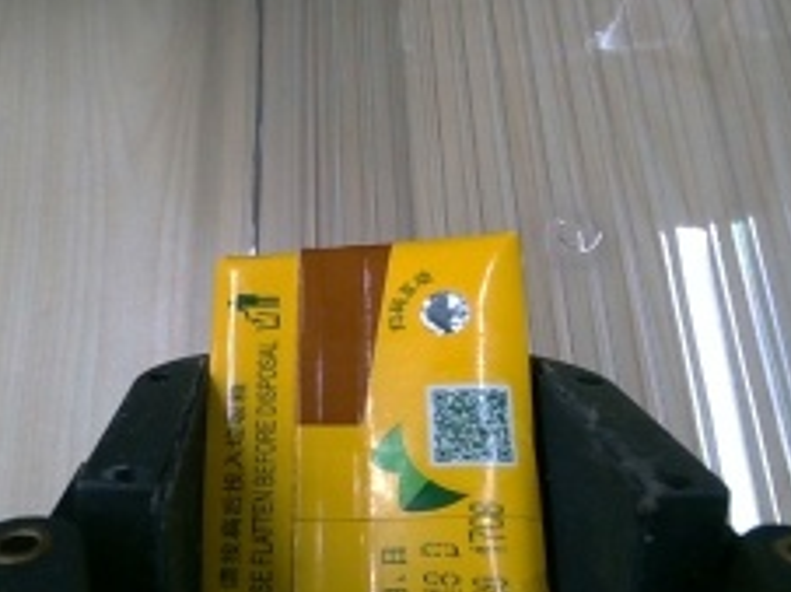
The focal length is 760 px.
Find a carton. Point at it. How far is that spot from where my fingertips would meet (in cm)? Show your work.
Where the fingertips would meet: at (349, 401), depth ≈ 11.2 cm
Carton: at (372, 516), depth ≈ 7.1 cm
Forward = object depth − fingertip depth = 7.1 − 11.2 = -4.1 cm
Right of the fingertips ≈ -0.1 cm
Down from the fingertips ≈ 0.8 cm
Straight-line distance = √(forward² + right² + down²) = √((-4.1)² + (-0.1)² + 0.8²) = 4.2 cm
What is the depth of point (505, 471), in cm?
7.1
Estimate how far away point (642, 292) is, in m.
0.210
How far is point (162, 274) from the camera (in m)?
0.235
